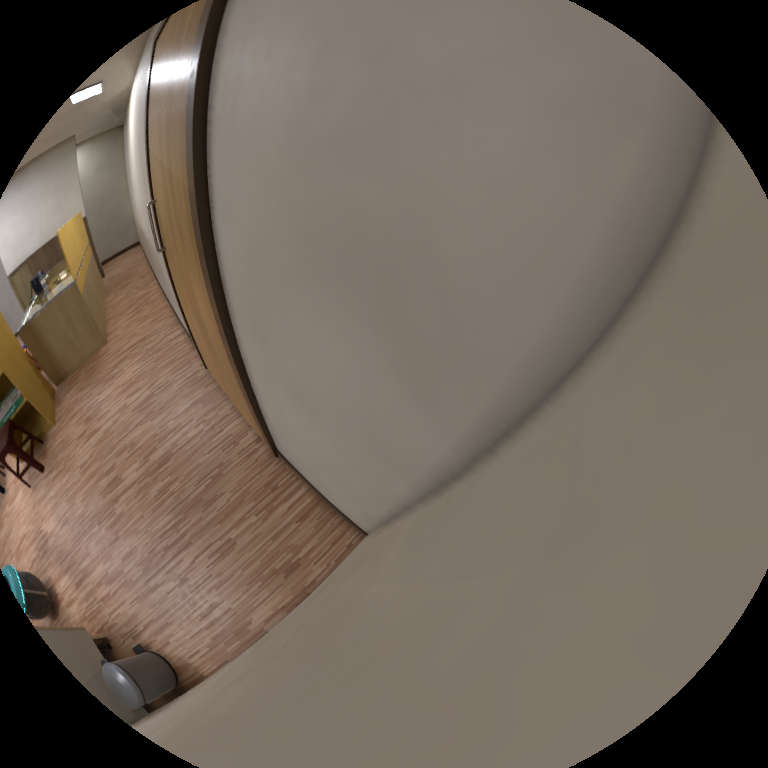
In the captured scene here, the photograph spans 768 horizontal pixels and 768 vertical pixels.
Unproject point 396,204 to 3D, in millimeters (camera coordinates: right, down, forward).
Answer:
(10, -140, 166)

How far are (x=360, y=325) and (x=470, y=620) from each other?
269 millimetres

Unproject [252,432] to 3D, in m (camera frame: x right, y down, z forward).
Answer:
(-0.763, 0.282, 1.341)

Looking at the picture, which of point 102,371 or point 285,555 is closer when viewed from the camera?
point 285,555

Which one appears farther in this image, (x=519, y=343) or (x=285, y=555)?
(x=285, y=555)

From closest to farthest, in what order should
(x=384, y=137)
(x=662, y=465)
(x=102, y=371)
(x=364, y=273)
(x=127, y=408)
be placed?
(x=662, y=465)
(x=384, y=137)
(x=364, y=273)
(x=127, y=408)
(x=102, y=371)

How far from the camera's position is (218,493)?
42.50 inches

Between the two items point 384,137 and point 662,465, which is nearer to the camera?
point 662,465

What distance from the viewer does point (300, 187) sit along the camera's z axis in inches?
8.13

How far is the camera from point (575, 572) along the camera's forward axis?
4.3 cm

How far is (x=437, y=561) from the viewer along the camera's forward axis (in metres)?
0.144

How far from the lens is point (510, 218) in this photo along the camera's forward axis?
0.125m

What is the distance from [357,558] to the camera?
601mm

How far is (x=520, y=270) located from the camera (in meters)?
0.142

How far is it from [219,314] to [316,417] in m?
0.368

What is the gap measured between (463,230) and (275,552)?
1.366m

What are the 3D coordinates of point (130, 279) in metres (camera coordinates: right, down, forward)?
(-3.460, -1.426, 2.061)

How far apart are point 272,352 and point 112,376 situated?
2158 mm

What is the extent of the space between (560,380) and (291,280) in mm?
328

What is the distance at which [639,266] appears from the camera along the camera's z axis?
0.277ft

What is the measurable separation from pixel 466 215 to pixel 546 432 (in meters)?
0.152

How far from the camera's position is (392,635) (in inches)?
3.69

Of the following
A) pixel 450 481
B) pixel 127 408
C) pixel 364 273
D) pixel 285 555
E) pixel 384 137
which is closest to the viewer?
pixel 384 137
